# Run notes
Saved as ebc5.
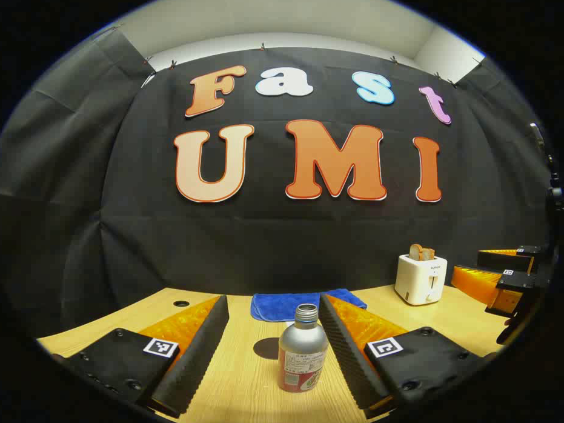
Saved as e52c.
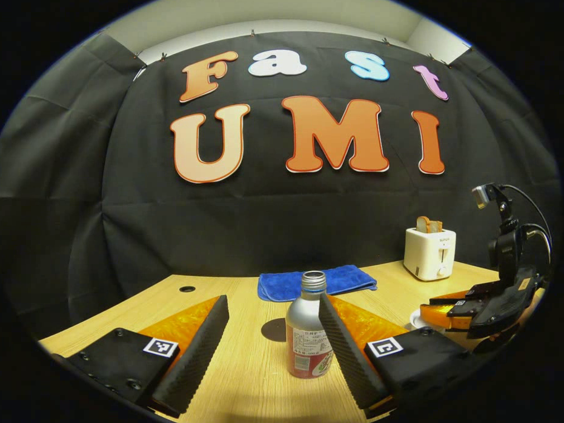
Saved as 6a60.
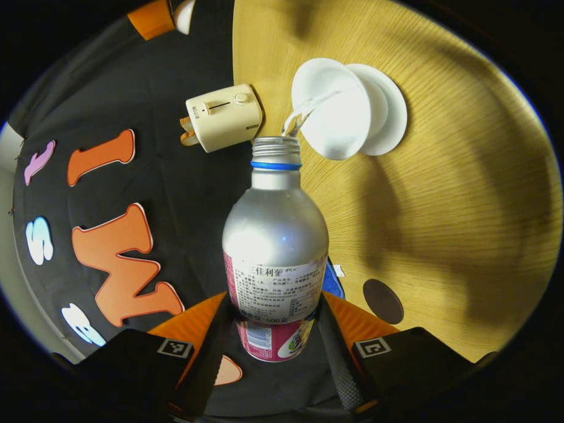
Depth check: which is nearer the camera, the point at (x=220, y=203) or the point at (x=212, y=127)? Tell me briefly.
The point at (x=212, y=127) is nearer the lens.
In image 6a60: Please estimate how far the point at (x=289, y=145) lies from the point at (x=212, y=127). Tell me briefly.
It's about 12.8 inches.
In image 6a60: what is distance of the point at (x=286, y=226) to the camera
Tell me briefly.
It's roughly 3.5 inches from the lens.
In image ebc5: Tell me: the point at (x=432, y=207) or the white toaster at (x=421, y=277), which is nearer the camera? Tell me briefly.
Going with the white toaster at (x=421, y=277).
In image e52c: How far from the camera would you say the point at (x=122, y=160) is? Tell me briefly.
Somewhere near 20.9 inches.
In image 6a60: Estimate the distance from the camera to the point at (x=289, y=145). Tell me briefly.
The depth is 3.7 inches.
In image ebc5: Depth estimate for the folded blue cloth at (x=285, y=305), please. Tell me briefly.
That's 20.2 inches.
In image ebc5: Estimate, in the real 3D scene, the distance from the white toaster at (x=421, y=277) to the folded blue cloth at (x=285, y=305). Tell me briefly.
They're about 16.2 inches apart.
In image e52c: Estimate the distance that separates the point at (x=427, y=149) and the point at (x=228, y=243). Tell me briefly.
~31.8 inches
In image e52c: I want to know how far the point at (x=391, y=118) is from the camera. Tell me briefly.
Close to 22.4 inches.
